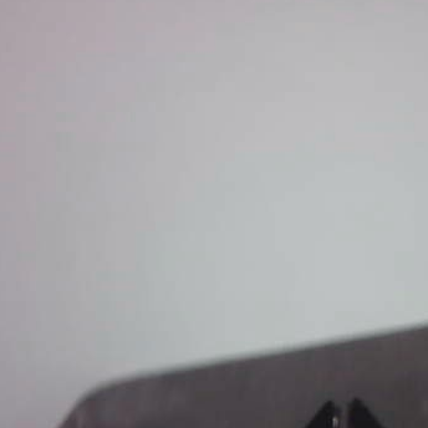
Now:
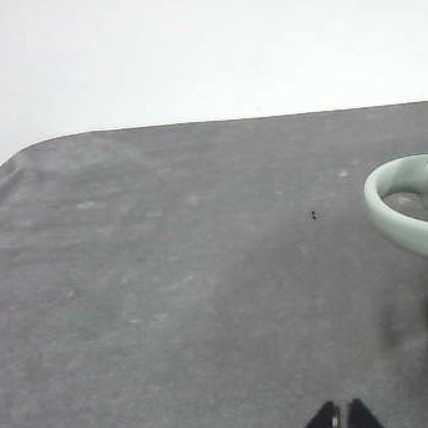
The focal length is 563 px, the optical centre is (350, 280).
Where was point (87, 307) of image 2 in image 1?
out of view
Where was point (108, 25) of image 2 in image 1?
[159, 292]
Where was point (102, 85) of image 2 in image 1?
[153, 338]
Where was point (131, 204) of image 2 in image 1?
out of view
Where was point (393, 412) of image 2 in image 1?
out of view
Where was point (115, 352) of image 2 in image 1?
out of view
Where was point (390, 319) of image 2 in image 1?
out of view
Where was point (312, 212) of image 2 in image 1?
out of view
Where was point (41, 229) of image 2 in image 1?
out of view
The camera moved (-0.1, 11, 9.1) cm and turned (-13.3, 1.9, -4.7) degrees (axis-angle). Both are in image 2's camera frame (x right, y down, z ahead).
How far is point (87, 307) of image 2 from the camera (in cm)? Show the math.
Same point in image 1: out of view, so can't triangulate
Depth ≈ 38.7 cm
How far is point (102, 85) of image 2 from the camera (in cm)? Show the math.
Same point in image 1: (153, 338)
Lens distortion: small
Corrected for the turn = (153, 338) rotated by (13.3, -1.9, 4.7) degrees = (132, 189)
Shift in y = 189 - 85 = 104 px
Pixels from centre = 189 - 280 = -91 px
Depth = (focal length · move down - pixels from centre · move ahead) / shift = (563 · 11 - (-91) · 9.1) / 104 = (6193 - (-828.1)) / 104 = 7021.1 / 104 = 67.5 cm
